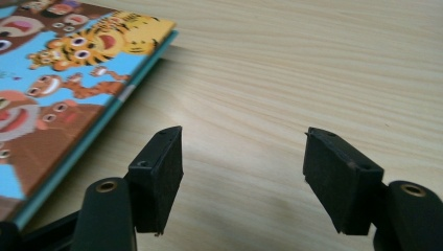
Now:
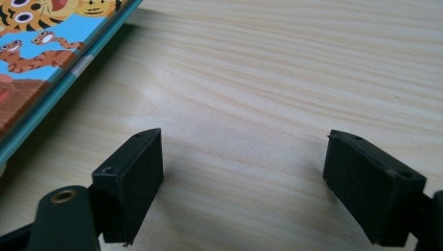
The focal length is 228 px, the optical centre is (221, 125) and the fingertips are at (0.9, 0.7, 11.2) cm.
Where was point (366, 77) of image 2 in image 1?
[360, 108]
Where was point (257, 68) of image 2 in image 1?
[267, 98]
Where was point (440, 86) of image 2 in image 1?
[423, 116]
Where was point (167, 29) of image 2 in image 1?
[190, 63]
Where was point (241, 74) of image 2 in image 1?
[254, 103]
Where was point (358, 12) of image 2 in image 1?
[353, 51]
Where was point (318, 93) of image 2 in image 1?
[319, 120]
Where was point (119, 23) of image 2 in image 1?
[155, 58]
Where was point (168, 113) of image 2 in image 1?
[193, 133]
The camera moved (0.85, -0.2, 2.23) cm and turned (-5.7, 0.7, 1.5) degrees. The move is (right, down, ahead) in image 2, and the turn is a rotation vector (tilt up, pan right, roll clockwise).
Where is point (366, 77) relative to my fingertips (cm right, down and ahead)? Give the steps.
Same point in image 1: (360, 108)
Lens distortion: small
With the camera's turn undone = (360, 108) rotated by (5.7, -0.7, -1.5) degrees = (357, 82)
Shift in x = 357 - 366 = -9 px, too small to triangulate
Depth by eye ≈ 13.3 cm
Right of the camera = (x - centre x) * depth / focal length = (366 - 221) * 13.3 / 228 = 8.5 cm
Down from the camera = (y - centre y) * depth / focal length = (77 - 125) * 13.3 / 228 = -2.8 cm
From the fingertips = (right, down, depth) - fingertips = (8.5, -2.8, 13.3) - (0.9, 0.7, 11.2) = (7.6, -3.5, 2.1) cm
Is that point where the fingertips would close? no
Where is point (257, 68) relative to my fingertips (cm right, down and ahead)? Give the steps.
Same point in image 1: (267, 98)
Lens distortion: small
With the camera's turn undone = (267, 98) rotated by (5.7, -0.7, -1.5) degrees = (264, 74)
Shift in x = 264 - 257 = 7 px, too small to triangulate
Depth by eye ≈ 13.6 cm
Right of the camera = (x - centre x) * depth / focal length = (257 - 221) * 13.6 / 228 = 2.1 cm
Down from the camera = (y - centre y) * depth / focal length = (68 - 125) * 13.6 / 228 = -3.4 cm
From the fingertips = (right, down, depth) - fingertips = (2.1, -3.4, 13.6) - (0.9, 0.7, 11.2) = (1.2, -4.1, 2.4) cm
Is that point where the fingertips would close? no
